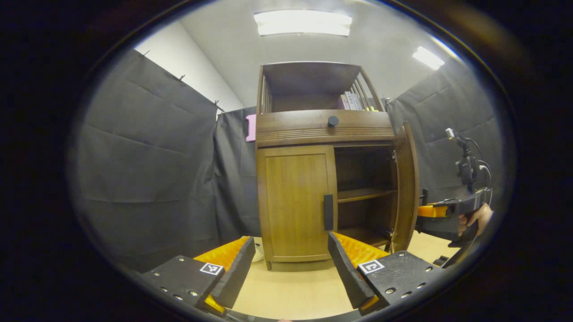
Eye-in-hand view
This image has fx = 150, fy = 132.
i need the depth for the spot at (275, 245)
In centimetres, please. 28.0 cm.
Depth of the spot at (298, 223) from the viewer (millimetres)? 288 mm.
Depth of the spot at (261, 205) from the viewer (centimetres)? 29.1 cm.
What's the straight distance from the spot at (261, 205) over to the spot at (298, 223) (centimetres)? 9.4 cm.
